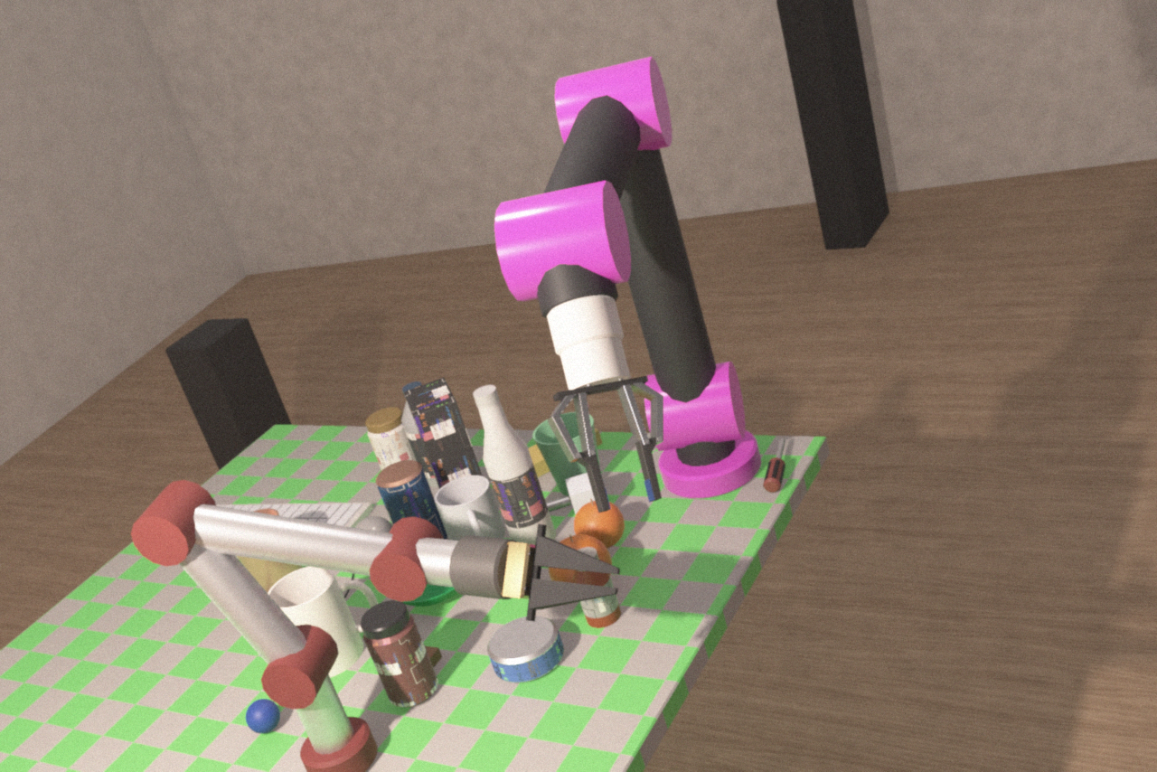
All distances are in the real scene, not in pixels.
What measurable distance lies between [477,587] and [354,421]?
2818 millimetres

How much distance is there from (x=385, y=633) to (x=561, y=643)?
0.670 ft

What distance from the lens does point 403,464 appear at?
1.76 m

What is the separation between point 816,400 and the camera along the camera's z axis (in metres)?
3.36

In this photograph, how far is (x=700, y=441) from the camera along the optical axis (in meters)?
1.70

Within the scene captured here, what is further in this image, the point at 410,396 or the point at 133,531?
the point at 410,396

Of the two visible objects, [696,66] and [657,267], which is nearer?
[657,267]

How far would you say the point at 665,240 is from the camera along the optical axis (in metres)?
1.56

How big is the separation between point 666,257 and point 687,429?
0.24 metres

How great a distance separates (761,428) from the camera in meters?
3.30

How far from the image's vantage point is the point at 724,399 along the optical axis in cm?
165.6

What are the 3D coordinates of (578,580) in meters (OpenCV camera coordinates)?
(0.001, 0.226, 1.495)

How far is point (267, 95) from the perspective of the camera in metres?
5.24

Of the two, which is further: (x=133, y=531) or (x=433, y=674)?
(x=433, y=674)

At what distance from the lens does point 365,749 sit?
139.4 cm

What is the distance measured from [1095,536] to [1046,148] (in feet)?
6.88

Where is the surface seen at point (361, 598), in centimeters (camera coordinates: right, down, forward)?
(-29.0, 28.4, 171.5)
